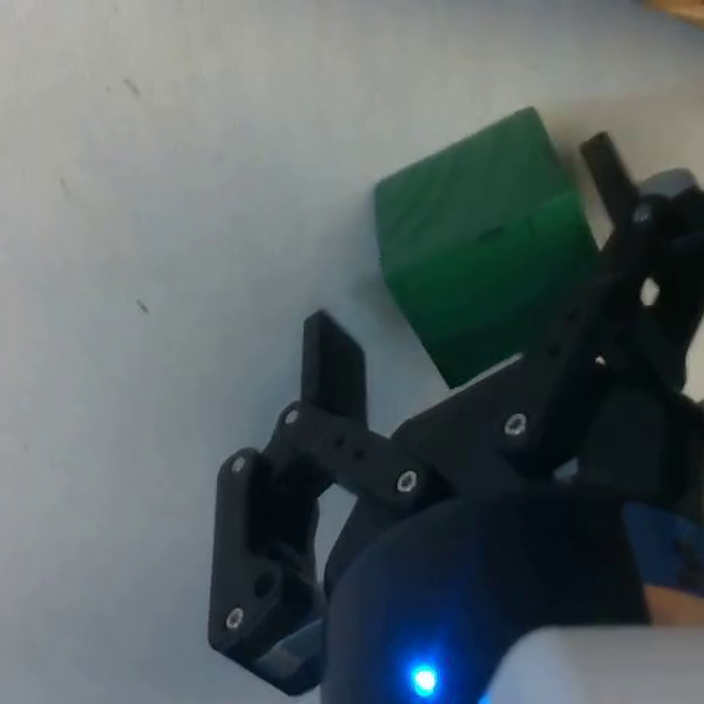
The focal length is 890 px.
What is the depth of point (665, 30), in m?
0.229
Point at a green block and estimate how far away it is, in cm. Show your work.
Pixel: (484, 260)
Endpoints: (393, 298), (579, 195)
Size in pixels = sqrt((579 - 393)^2 + (298 - 195)^2) = 213 px
Real size ≈ 5.0 cm
Depth = focal length * real size / size in pixels = 890 * 5.0 / 213 = 20.9 cm
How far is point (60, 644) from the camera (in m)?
0.391
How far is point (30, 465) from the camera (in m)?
0.323
